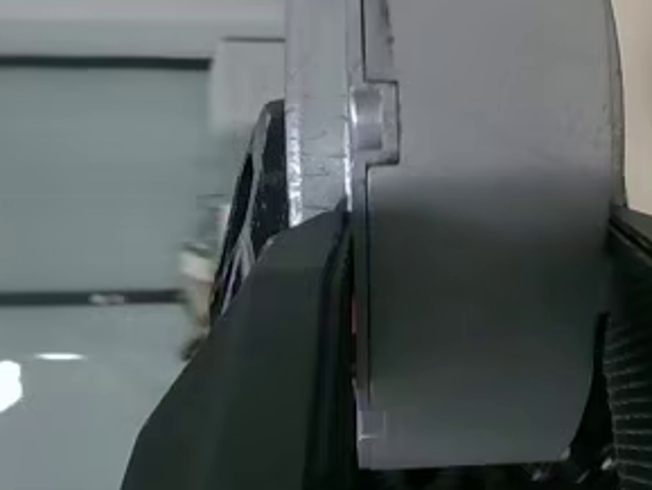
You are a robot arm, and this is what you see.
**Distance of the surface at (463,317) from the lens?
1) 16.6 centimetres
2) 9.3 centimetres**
2) 9.3 centimetres

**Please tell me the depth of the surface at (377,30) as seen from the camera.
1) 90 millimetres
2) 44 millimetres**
1) 90 millimetres

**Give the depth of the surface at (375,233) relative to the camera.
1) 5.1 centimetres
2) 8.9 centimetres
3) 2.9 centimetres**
2) 8.9 centimetres

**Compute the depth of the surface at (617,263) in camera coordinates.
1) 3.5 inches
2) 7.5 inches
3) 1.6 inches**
1) 3.5 inches

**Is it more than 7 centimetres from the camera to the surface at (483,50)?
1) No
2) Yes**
2) Yes

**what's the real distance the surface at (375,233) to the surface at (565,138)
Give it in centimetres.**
2.1 centimetres

